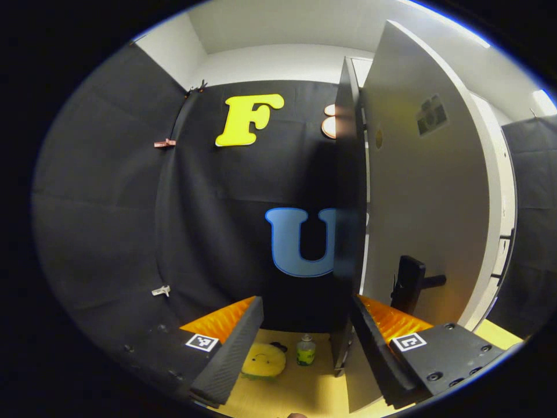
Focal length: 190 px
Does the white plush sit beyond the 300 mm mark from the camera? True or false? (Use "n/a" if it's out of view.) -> n/a
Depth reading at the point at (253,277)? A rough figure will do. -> 677 mm
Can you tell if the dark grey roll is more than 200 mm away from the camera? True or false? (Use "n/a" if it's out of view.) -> n/a
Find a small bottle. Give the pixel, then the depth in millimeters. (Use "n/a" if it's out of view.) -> (306,350), 412 mm
